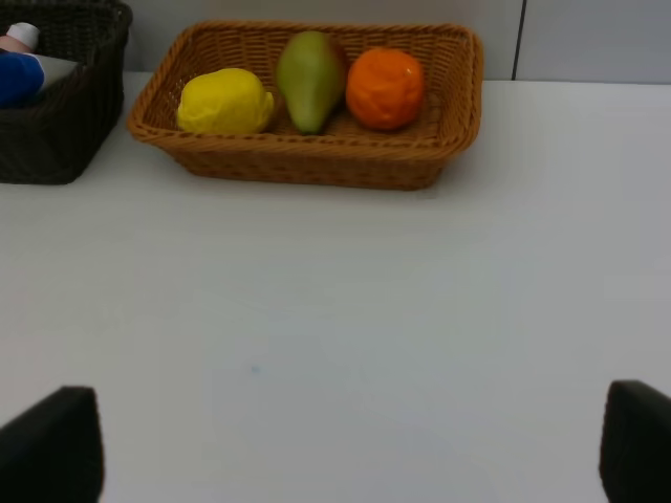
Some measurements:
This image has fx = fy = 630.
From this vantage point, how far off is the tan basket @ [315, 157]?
Around 0.529m.
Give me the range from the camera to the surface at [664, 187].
0.540m or so.
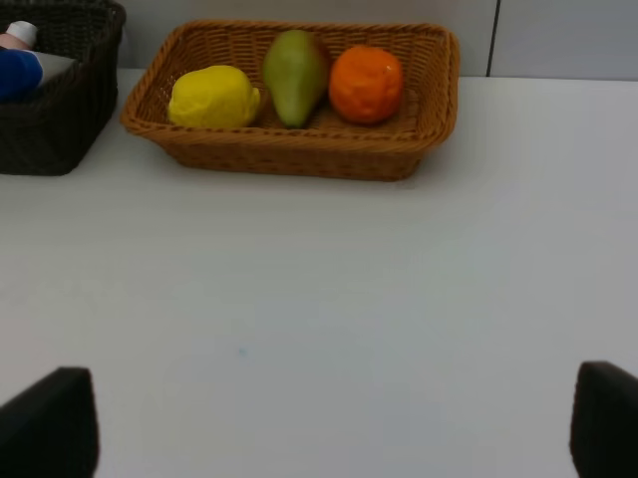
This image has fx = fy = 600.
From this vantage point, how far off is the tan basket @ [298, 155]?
Around 0.540m.
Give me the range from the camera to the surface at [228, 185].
0.577m or so.
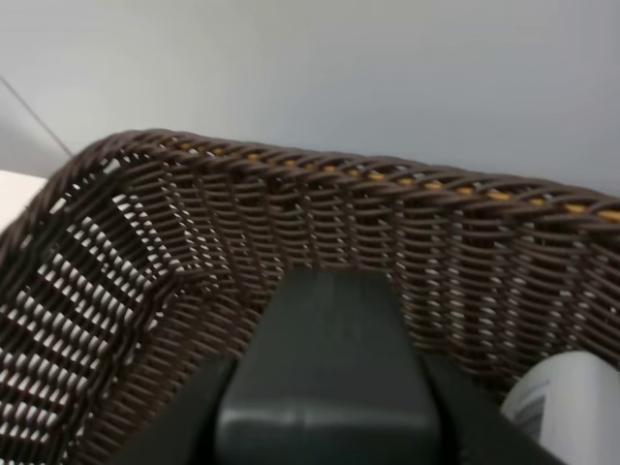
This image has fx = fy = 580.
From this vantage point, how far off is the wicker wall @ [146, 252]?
Around 0.317m.
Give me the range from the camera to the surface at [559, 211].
0.189m or so.
